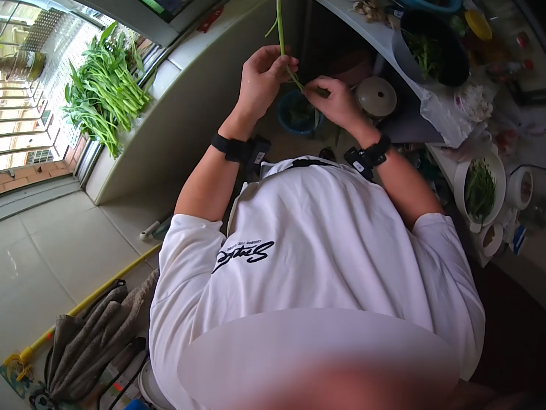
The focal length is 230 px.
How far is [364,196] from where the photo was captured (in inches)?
12.93

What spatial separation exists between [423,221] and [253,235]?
279 mm

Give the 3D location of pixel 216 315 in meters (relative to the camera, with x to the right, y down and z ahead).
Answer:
(-0.056, 0.110, 0.199)

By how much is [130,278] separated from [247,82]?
54.7 centimetres

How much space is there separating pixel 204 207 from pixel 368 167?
305 mm

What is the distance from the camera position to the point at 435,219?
307 millimetres

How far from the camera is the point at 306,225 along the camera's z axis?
0.922 feet

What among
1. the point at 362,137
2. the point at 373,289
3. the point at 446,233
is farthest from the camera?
the point at 362,137

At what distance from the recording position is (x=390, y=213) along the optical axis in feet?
0.924

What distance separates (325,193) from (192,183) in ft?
0.682

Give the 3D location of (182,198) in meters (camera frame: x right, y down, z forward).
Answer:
(-0.148, -0.011, 0.350)

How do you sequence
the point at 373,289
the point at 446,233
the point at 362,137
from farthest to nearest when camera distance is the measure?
the point at 362,137, the point at 446,233, the point at 373,289

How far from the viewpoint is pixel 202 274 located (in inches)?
10.20

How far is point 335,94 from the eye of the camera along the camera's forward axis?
353 mm

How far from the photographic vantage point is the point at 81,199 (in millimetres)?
524

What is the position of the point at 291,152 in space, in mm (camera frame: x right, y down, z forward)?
(112, -308, 1311)

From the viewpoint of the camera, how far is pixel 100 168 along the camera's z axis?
0.526 metres

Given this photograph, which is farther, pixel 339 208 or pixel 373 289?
pixel 339 208

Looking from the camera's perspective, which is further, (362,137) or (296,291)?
(362,137)

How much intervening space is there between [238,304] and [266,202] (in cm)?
16.6

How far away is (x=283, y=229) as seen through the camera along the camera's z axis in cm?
27.2

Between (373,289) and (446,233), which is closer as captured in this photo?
(373,289)

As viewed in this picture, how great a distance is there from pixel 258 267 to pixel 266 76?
0.278m
